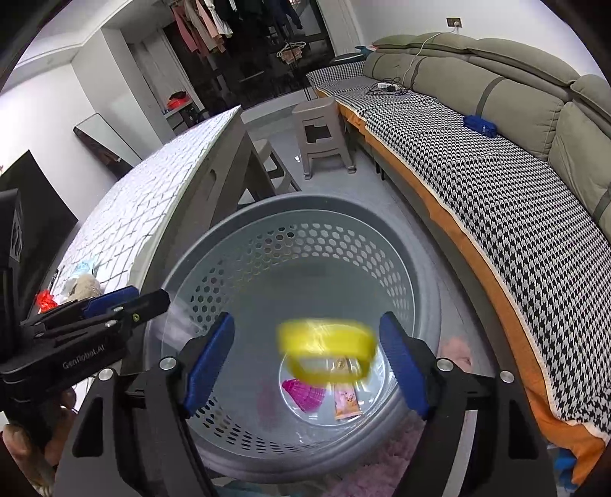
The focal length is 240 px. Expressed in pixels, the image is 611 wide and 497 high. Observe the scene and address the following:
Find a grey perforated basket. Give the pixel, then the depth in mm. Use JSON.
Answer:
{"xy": [306, 226], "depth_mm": 265}

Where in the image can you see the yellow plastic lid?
[325,354]

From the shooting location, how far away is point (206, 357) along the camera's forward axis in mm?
80

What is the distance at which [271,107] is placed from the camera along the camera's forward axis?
120.02 inches

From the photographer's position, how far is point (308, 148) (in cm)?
148.3

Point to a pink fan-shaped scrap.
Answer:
[304,394]

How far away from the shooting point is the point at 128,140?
65.00 inches

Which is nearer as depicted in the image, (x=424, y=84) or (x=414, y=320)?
(x=414, y=320)

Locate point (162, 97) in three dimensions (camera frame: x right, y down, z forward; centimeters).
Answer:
(-198.5, -225.0, 216.8)

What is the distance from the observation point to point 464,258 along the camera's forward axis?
598mm

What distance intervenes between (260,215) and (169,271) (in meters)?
0.136

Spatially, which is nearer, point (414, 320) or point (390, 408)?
point (390, 408)

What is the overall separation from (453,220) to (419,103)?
0.941 meters

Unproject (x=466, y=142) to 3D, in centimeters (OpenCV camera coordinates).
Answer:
(60.4, -45.2, 65.4)

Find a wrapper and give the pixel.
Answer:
(346, 401)

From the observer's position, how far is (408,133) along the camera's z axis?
0.769m

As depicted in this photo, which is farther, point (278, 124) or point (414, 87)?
point (278, 124)

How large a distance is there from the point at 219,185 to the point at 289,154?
1701 mm

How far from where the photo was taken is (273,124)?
2.867 metres

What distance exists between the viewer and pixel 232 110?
72.0 cm

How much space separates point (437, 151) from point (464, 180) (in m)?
0.184
